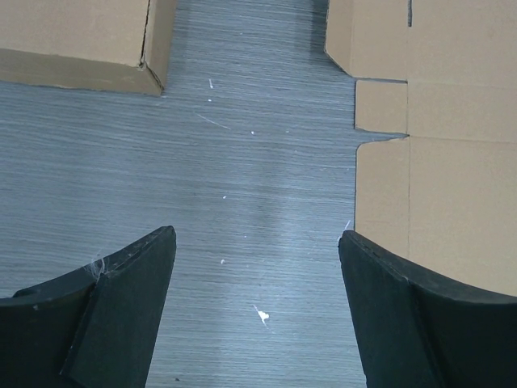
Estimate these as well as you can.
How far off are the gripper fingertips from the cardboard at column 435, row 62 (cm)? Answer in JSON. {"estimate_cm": 32.1}
